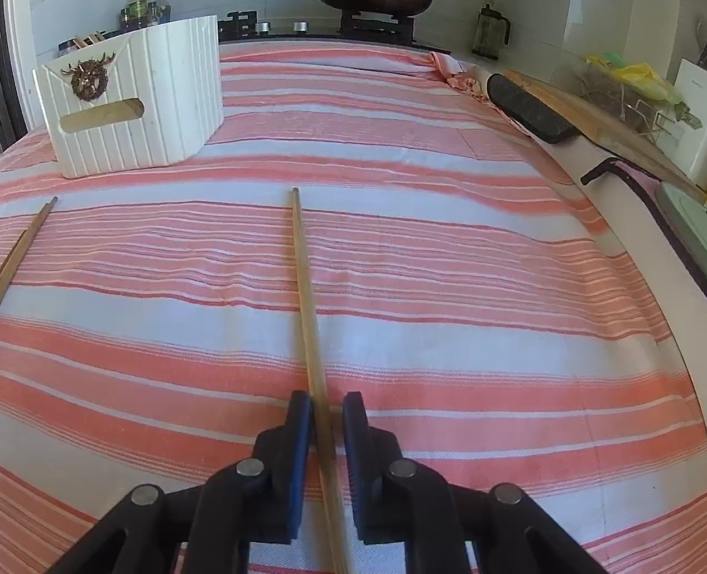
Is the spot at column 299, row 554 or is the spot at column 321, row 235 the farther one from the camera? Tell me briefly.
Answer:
The spot at column 321, row 235.
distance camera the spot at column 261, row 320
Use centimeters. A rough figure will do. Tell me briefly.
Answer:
Around 15 cm.
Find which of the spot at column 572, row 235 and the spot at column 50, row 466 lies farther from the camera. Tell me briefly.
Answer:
The spot at column 572, row 235.
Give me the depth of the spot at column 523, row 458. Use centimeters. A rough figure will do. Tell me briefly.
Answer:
I'd say 11 cm.
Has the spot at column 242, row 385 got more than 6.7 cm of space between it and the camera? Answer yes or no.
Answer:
Yes
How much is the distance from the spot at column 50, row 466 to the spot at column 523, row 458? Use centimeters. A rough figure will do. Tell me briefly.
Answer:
Estimated: 19 cm.
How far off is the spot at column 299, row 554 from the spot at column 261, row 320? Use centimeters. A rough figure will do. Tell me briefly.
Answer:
Approximately 10 cm.
